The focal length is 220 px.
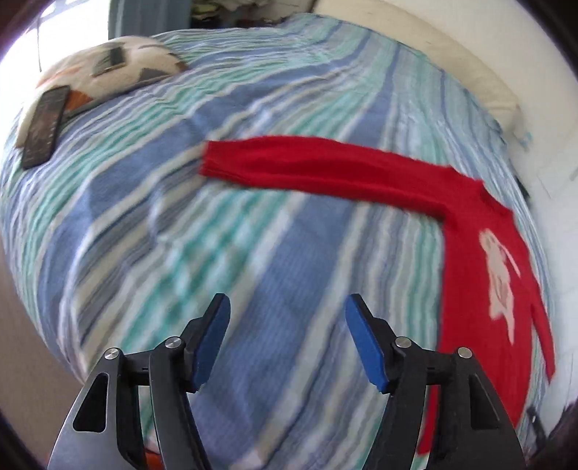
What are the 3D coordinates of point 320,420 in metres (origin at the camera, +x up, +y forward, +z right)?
(-0.136, 0.123, 0.024)

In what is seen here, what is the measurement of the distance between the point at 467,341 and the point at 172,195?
360 mm

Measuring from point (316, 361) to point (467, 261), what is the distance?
25.8cm

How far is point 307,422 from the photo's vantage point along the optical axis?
0.394ft

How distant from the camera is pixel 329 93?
0.405 meters

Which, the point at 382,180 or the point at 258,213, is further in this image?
the point at 382,180

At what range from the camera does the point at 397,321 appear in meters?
0.180

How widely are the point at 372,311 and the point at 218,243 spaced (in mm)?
143

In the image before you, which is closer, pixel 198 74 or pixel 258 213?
pixel 258 213

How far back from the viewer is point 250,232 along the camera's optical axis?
0.620 feet

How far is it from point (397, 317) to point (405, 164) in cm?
24.1

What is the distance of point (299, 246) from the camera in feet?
0.632

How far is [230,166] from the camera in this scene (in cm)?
22.6

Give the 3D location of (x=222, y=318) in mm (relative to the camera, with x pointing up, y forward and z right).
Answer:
(-40, 101, -32)

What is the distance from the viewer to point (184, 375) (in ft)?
0.192

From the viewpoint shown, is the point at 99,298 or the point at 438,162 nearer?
the point at 99,298

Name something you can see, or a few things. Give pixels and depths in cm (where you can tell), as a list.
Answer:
- sweater (478, 289)
- sleeve (307, 165): 24.3 cm
- patterned pillow (106, 70)

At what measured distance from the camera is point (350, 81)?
0.522 m
